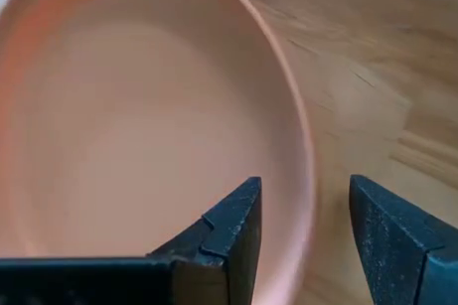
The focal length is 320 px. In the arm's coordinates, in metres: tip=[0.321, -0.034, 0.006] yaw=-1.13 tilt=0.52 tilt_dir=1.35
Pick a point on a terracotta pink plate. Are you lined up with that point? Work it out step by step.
Terracotta pink plate: pixel (136, 107)
Where the gripper would land: (320, 180)
Error right in the picture: about -0.091 m
Error up in the picture: about 0.029 m
Picture right, in the arm's axes = (cos(yaw), sin(yaw)) = (cos(-1.13), sin(-1.13)) = (0.427, -0.904)
Picture up, in the arm's axes = (-sin(yaw), cos(yaw)) = (0.904, 0.427)
Move = error right * picture right + error up * picture up = -0.091 * (0.427, -0.904) + 0.029 * (0.904, 0.427) = (-0.013, 0.095) m
New position = tip + move = (0.321, -0.034) + (-0.013, 0.095) = (0.308, 0.061) m
Distance to move = sqrt((-0.013)^2 + 0.095^2) = 0.096 m
Lined up (within 0.02 m)? 0.096 >= 0.02, so no
